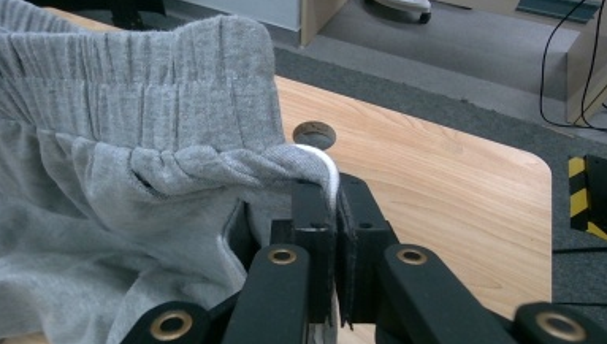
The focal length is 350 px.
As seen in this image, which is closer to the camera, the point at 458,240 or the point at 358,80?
the point at 458,240

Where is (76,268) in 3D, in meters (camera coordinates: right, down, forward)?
(-0.153, 0.065, 0.226)

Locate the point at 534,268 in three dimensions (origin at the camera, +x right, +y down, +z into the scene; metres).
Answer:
(0.199, 0.083, 0.297)

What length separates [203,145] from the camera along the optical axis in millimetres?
137

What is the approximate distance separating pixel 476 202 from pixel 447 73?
1.335 m

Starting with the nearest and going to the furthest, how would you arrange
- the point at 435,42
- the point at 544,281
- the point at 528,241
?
the point at 544,281
the point at 528,241
the point at 435,42

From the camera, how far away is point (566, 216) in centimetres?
105.8

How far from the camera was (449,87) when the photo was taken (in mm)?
1445

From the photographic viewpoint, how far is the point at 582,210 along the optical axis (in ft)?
3.522

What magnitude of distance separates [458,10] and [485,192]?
189.2 centimetres

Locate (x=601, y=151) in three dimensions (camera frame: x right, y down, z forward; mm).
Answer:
(1052, -73, 1234)

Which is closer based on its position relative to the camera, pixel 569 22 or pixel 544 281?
pixel 544 281

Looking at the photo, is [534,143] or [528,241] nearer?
[528,241]

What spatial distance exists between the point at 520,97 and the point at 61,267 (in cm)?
162.7

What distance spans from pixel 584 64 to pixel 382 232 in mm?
1769

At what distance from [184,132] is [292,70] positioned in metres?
1.420

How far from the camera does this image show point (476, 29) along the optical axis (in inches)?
69.26

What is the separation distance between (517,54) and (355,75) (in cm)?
79.4

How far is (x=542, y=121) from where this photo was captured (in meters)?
1.329

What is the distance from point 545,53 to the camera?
64.26 inches

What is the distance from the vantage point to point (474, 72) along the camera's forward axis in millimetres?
1521

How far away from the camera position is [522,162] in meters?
0.378

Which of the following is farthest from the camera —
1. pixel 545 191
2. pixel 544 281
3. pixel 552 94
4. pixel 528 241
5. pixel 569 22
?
pixel 552 94
